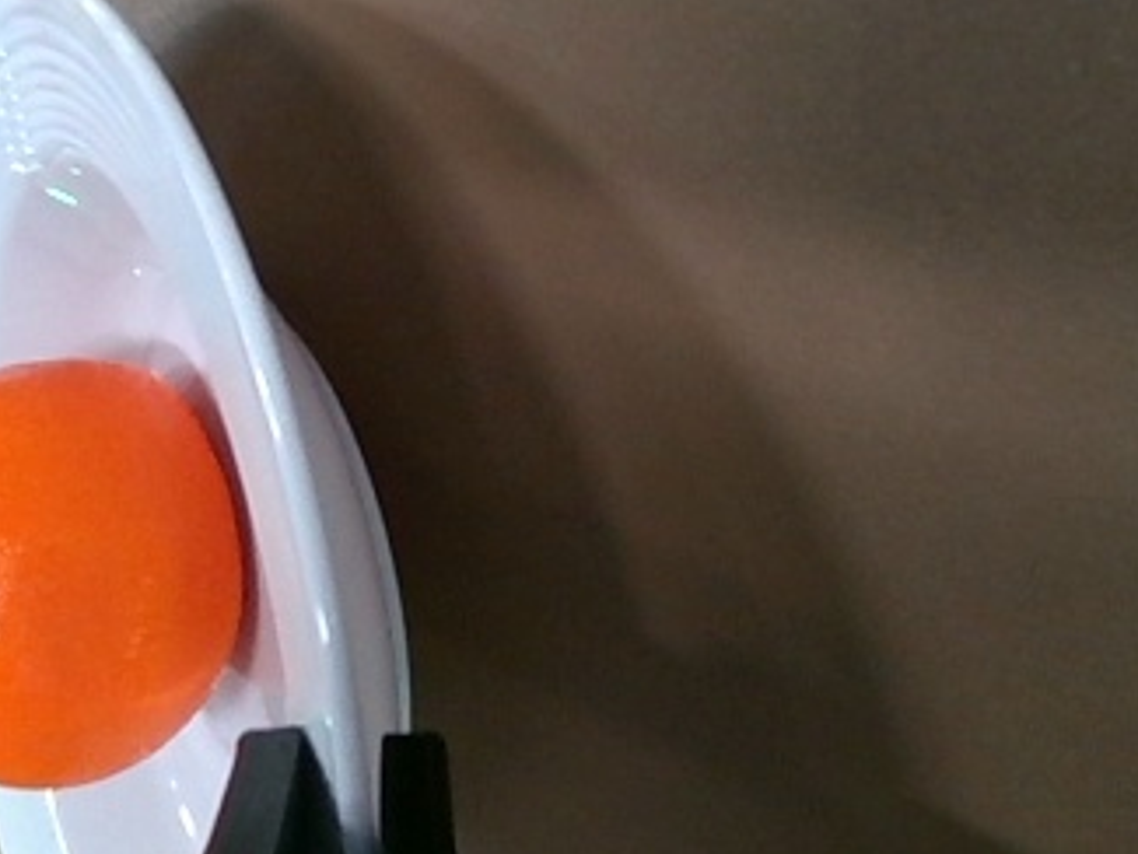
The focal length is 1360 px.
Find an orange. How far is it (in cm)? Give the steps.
Pixel: (54, 512)
Endpoints: (57, 362), (57, 785)
Size in pixels = 785 - 362 = 423 px
True size ≈ 6.6 cm
Distance from the camera = focal length * true size / size in pixels = 1360 * 6.6 / 423 = 21.2 cm
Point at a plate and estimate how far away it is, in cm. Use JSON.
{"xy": [85, 236], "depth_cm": 23.2}
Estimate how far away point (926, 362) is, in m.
0.136
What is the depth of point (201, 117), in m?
0.241
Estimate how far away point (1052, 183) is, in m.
0.121
